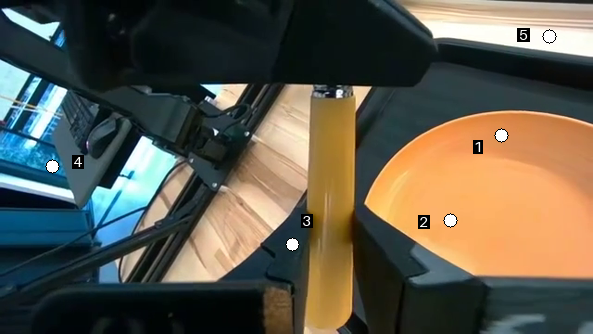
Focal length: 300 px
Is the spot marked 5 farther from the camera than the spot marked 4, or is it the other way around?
The spot marked 4
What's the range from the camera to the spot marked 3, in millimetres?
74 mm
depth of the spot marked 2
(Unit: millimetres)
311 mm
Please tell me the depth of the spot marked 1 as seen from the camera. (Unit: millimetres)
297 mm
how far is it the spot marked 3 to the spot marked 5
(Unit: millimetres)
400 mm
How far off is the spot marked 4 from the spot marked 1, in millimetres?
3594 mm
